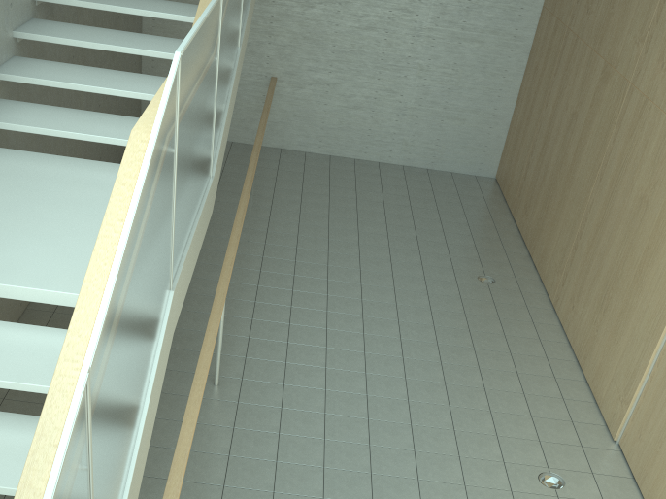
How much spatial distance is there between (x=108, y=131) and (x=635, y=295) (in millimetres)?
3960

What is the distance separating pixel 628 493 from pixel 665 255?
1688 millimetres

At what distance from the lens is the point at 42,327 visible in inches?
149

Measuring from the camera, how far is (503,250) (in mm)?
9374

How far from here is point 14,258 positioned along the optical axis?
13.3 feet

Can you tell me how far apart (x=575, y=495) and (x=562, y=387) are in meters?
1.44

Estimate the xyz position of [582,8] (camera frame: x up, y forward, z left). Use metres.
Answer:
(2.29, 9.23, -2.47)

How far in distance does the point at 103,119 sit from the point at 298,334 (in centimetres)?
235

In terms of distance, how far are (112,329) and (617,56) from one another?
256 inches

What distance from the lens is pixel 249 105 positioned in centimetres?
1126

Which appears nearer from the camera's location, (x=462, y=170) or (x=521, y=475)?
(x=521, y=475)

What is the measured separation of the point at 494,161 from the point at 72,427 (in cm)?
1000

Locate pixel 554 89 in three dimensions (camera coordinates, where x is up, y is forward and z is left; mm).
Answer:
(1617, 9657, -2350)

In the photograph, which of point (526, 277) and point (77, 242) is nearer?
point (77, 242)

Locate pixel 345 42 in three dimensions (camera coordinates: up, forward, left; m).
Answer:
(2.41, 10.98, -0.13)

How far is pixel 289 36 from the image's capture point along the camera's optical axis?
1094 cm

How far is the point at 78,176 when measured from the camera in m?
5.14

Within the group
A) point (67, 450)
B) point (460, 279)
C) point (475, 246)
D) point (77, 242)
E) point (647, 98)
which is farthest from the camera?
point (475, 246)

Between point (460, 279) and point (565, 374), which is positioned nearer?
point (565, 374)

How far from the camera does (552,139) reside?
9365 mm

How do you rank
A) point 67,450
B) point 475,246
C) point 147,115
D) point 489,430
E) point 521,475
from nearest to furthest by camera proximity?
point 67,450 → point 147,115 → point 521,475 → point 489,430 → point 475,246

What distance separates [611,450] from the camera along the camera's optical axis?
610 centimetres

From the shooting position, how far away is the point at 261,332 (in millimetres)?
6953
